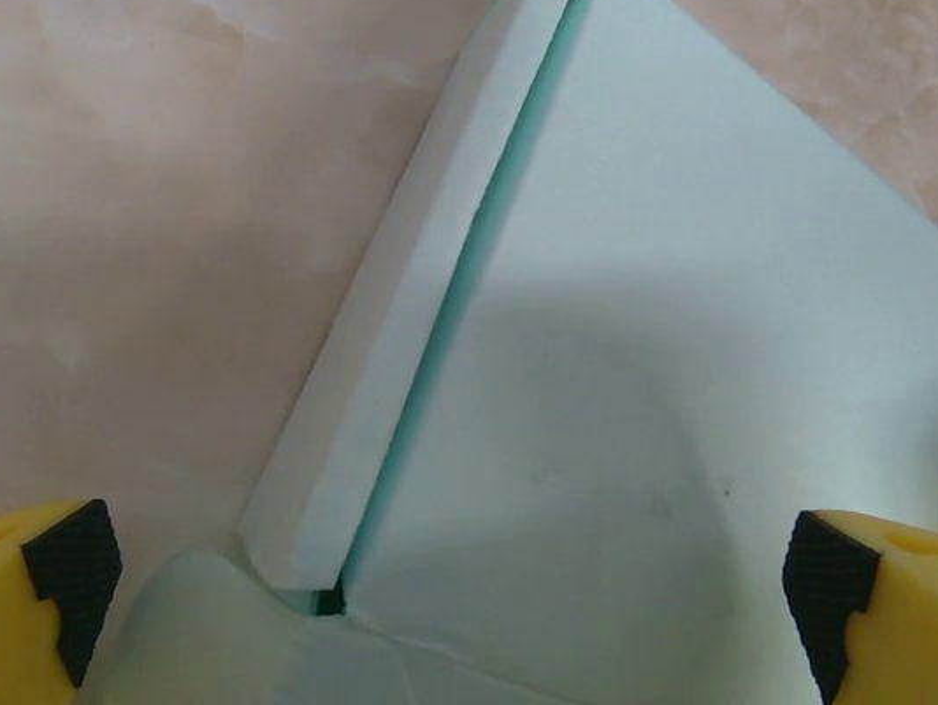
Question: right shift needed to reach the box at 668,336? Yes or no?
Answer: Yes.

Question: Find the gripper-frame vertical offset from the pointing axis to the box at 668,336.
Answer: Up: 0.020 m.

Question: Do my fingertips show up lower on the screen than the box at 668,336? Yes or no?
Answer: Yes.

